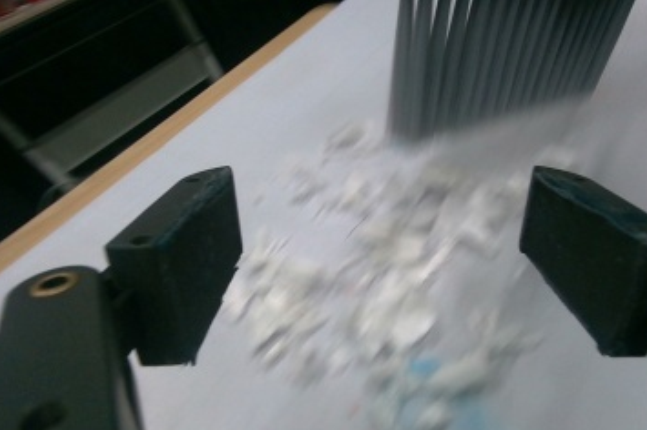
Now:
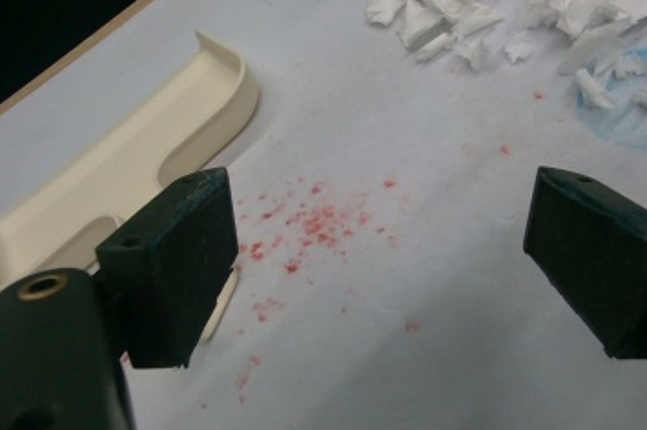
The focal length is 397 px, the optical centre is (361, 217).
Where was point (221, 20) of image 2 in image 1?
hidden
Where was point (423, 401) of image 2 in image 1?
out of view
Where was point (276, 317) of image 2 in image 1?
out of view
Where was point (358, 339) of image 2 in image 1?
out of view
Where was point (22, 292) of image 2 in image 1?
on the gripper
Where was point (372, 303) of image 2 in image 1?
out of view
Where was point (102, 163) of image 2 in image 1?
out of view
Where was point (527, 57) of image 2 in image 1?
[343, 367]
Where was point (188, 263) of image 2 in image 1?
on the gripper
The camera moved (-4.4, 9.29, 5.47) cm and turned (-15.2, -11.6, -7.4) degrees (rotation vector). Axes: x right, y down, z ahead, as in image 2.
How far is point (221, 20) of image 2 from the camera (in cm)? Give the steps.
Same point in image 1: hidden, so can't triangulate
Depth by eye: about 28.9 cm
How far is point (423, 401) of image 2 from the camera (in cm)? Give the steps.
Same point in image 1: out of view, so can't triangulate
Depth by eye: about 11.5 cm
